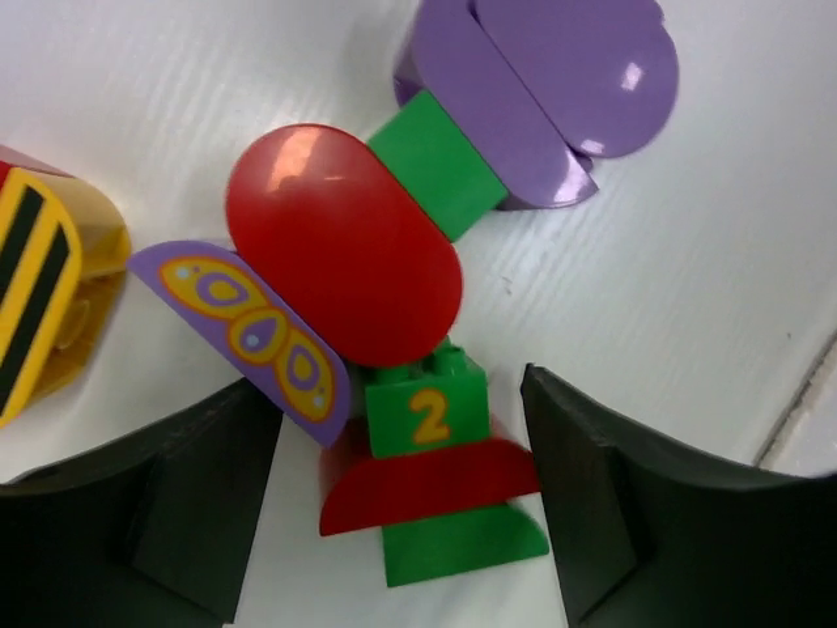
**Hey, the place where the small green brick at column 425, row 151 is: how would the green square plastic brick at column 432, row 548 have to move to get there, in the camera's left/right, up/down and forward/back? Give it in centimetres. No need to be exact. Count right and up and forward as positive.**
0, 10, -2

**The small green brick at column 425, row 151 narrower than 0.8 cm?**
no

